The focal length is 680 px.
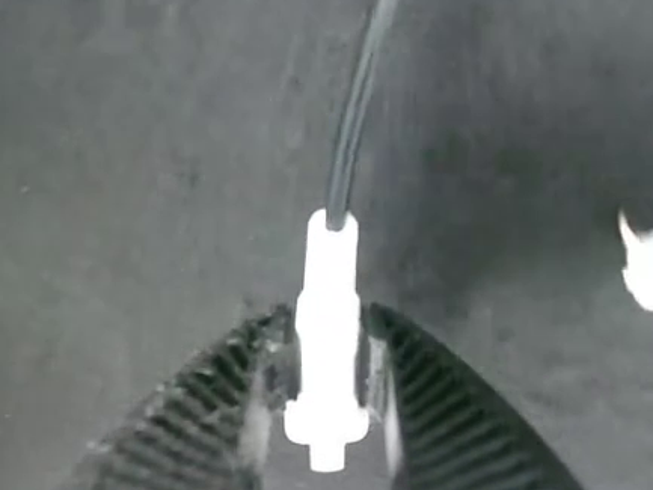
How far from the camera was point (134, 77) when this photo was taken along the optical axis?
0.412 ft

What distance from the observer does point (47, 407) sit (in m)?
0.199

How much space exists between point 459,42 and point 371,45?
1.5 centimetres

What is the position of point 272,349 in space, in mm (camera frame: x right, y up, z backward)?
(-9, -18, -116)

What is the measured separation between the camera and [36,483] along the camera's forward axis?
0.748 ft

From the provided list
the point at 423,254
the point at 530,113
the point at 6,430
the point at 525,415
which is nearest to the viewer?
the point at 530,113

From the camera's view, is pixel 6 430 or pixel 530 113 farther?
pixel 6 430

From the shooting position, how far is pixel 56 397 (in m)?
0.195

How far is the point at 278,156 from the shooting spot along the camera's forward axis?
0.133m

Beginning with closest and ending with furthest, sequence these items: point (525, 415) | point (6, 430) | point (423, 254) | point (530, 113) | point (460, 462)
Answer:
point (460, 462) < point (530, 113) < point (423, 254) < point (525, 415) < point (6, 430)

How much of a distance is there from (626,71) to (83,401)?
0.529ft

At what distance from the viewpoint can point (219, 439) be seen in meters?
0.096

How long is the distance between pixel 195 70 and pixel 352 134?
1.18 inches

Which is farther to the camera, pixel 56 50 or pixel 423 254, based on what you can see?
pixel 423 254

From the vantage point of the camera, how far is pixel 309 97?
124 millimetres

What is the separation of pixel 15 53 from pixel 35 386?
102mm

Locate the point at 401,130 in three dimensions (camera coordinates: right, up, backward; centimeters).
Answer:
(1.4, 2.1, -12.6)

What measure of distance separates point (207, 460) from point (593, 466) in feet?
0.452

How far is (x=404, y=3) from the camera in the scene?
0.110 metres

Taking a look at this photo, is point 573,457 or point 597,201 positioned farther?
point 573,457

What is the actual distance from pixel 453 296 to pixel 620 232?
0.038 metres

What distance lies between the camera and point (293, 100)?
0.125 metres

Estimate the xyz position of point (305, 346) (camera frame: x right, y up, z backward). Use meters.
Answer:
(-0.004, -0.018, -0.124)
